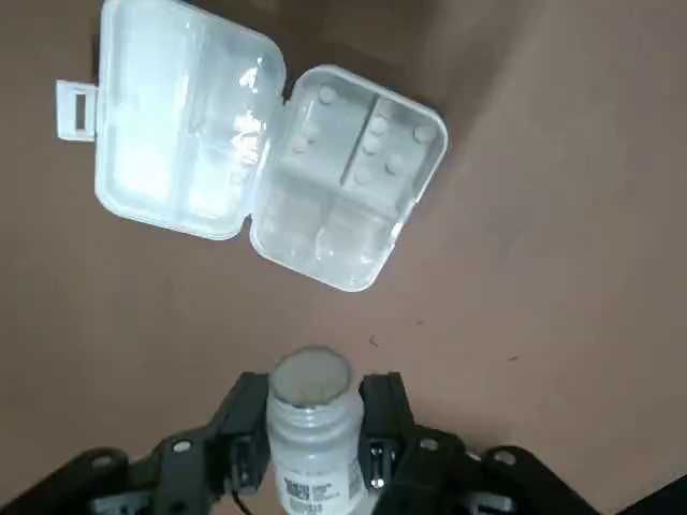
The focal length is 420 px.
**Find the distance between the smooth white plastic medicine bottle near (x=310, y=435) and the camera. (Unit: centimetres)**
The camera is 11.0 centimetres from the smooth white plastic medicine bottle near (x=310, y=435).

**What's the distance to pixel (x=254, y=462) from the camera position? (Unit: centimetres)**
About 11.0 centimetres.

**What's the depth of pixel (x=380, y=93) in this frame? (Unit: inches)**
It's roughly 7.1 inches from the lens.

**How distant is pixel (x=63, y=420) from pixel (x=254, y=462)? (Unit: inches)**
Straight line: 14.6 inches.

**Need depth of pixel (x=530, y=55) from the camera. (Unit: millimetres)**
Around 185 millimetres.

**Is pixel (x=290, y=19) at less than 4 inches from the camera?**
No.

